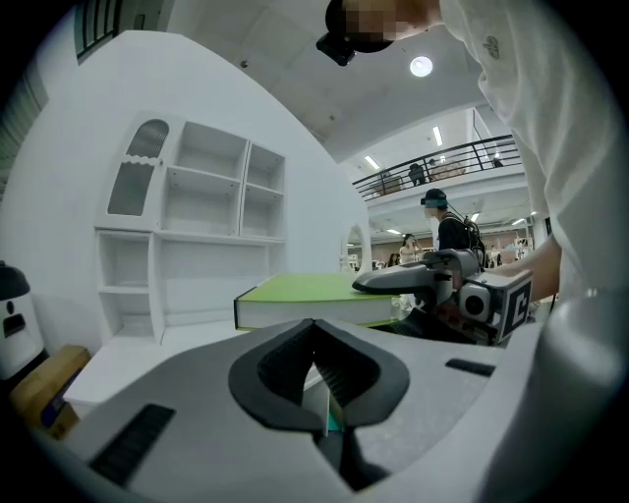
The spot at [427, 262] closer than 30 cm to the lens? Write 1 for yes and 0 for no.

1

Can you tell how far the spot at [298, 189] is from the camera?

Its depth is about 133.4 cm.

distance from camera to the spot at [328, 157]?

180.5 cm from the camera.

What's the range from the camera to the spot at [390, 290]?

Depth: 12.6 cm.

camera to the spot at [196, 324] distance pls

About 66.6 cm.

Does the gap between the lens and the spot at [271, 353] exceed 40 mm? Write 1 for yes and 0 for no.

1

